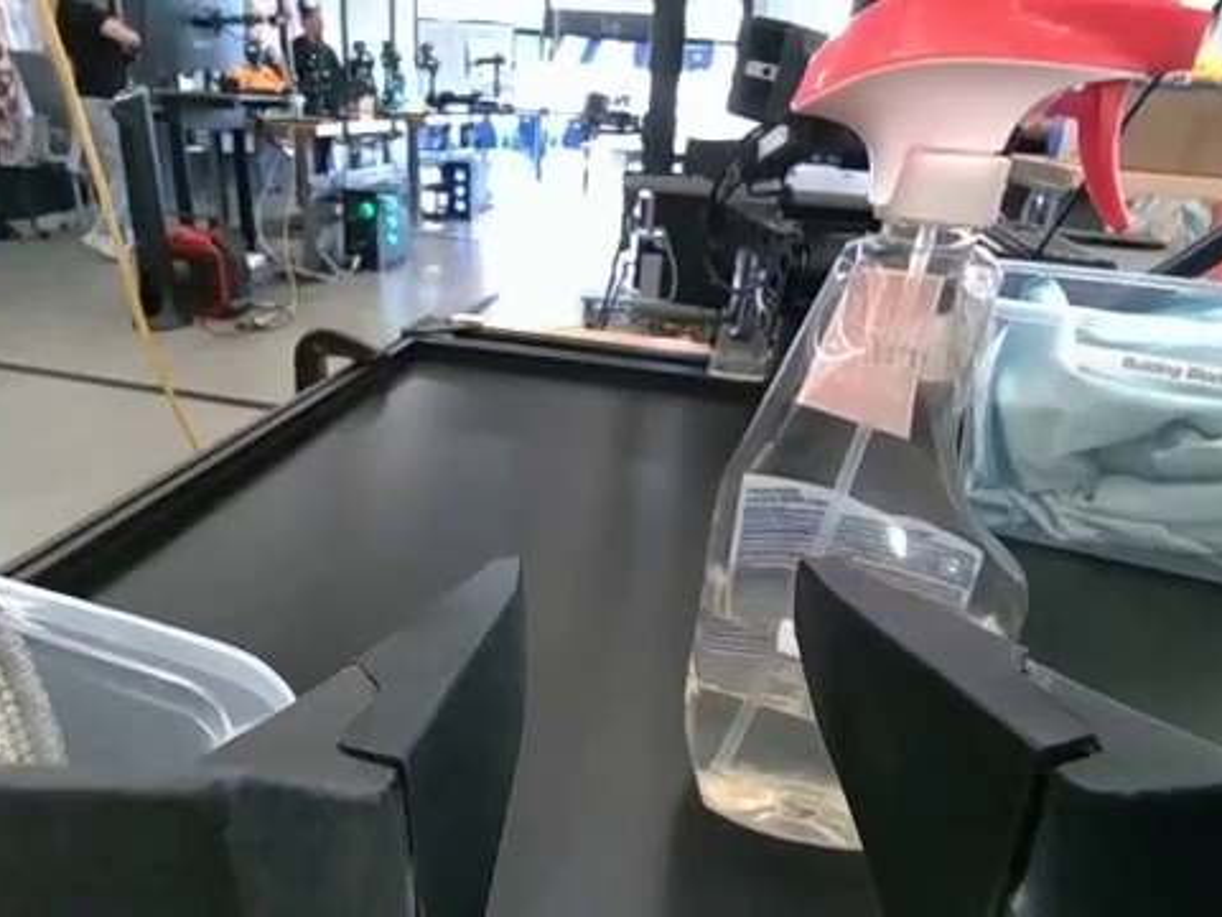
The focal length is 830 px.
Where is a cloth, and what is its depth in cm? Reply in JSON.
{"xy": [1172, 421], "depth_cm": 46.1}
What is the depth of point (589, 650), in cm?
39.2
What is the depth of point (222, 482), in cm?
52.2
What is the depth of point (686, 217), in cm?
113.2
